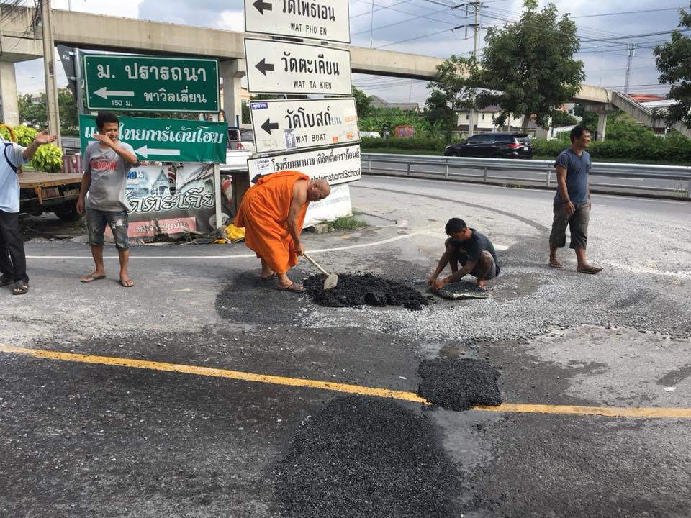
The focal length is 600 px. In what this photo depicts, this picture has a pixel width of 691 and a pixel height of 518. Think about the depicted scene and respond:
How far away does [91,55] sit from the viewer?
30.2ft

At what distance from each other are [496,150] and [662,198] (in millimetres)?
15428

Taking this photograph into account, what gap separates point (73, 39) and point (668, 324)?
3286 centimetres

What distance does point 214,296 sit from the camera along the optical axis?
606 centimetres

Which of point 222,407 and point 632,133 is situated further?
point 632,133

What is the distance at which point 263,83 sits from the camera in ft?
30.0

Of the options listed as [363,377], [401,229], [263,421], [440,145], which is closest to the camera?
[263,421]

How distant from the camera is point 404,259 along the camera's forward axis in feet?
26.9

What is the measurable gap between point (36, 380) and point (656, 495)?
12.5 ft

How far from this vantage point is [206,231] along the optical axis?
9.68m

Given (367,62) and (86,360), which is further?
(367,62)

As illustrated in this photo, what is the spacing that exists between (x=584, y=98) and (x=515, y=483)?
62.5m

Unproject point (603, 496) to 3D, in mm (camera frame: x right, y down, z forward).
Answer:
(1304, 1198, 3014)

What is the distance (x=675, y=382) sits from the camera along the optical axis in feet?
14.4

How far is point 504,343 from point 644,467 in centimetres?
192

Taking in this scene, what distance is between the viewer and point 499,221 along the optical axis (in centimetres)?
1162

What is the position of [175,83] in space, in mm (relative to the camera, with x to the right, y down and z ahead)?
(-2720, -2812, 9531)

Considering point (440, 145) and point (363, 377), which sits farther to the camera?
point (440, 145)

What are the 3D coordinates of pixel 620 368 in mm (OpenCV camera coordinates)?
(2126, 850, 4617)

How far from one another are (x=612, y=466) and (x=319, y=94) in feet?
27.1

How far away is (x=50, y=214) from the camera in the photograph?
1163 cm

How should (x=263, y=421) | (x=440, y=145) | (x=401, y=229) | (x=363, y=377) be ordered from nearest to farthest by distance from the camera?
(x=263, y=421), (x=363, y=377), (x=401, y=229), (x=440, y=145)

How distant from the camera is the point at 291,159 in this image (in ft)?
32.1
